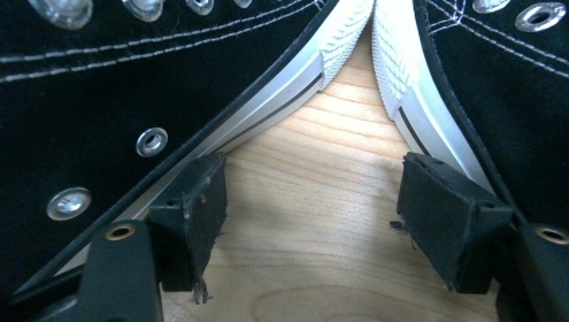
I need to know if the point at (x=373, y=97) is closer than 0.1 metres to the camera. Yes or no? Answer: No
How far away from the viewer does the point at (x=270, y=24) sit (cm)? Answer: 10.2 centimetres
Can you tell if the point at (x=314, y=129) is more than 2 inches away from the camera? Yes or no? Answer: Yes
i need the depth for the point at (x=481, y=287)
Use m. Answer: 0.071 metres
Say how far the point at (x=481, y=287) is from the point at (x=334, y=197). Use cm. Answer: 6.3 centimetres
